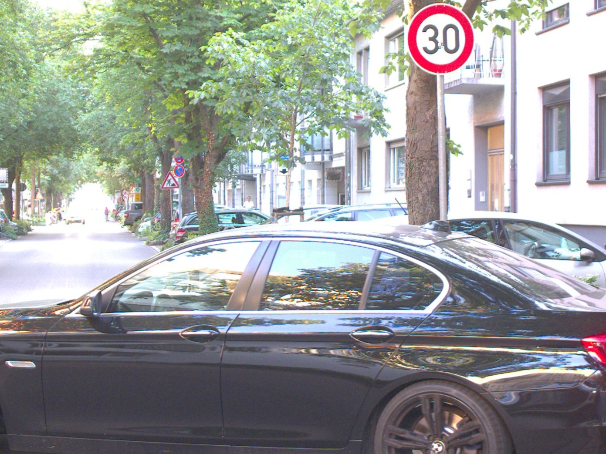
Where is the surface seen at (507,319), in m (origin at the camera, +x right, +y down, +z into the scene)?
(1.02, 0.46, 7.47)

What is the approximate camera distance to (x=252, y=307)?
7985 mm

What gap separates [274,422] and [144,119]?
188 ft

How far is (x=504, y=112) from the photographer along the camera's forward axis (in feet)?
111

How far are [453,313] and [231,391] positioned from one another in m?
1.25

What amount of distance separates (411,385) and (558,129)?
2316cm

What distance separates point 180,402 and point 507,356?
1784 mm

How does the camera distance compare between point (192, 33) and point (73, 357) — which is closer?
point (73, 357)

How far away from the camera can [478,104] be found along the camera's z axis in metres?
36.4

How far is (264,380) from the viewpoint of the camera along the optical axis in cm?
779

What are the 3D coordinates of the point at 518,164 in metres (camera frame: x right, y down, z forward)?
(4.62, -1.33, 32.12)

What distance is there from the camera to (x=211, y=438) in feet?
26.1

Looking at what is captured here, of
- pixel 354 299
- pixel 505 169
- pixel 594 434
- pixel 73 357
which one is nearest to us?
pixel 594 434

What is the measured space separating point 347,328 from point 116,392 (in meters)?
1.39

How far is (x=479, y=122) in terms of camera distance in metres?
36.4

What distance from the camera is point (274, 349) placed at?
7.74m

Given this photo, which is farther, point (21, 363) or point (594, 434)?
point (21, 363)

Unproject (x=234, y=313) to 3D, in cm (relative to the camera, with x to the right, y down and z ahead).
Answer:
(-45, 56, 970)

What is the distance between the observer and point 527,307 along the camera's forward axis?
7503mm

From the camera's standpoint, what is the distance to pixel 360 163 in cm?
5250

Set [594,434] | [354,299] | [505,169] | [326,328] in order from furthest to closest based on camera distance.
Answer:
[505,169] → [354,299] → [326,328] → [594,434]

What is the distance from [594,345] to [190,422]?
219cm

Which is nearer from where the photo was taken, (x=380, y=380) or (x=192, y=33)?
(x=380, y=380)
